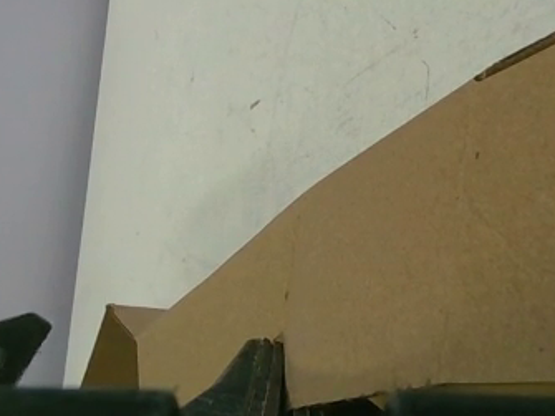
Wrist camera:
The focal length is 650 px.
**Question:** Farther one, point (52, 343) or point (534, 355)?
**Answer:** point (52, 343)

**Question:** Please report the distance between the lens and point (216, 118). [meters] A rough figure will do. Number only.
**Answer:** 0.44

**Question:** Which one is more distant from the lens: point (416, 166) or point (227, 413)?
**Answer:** point (416, 166)

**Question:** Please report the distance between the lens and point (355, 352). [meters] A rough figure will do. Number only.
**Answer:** 0.10

